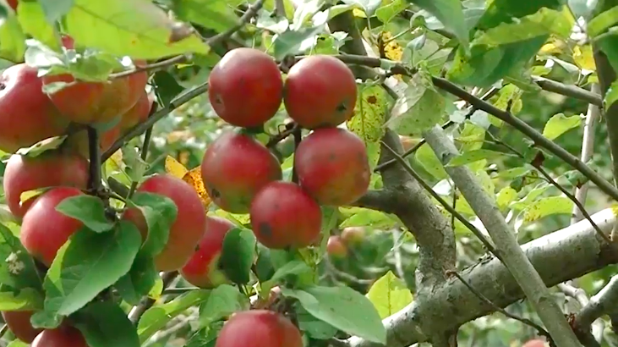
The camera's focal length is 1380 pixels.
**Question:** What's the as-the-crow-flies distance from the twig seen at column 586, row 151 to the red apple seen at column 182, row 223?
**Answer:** Looks like 59.2cm.

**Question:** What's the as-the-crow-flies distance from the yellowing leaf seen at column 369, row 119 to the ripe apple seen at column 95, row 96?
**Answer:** Looks like 26.2cm.

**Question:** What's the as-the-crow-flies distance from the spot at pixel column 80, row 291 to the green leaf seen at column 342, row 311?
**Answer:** Looks like 19.7cm.

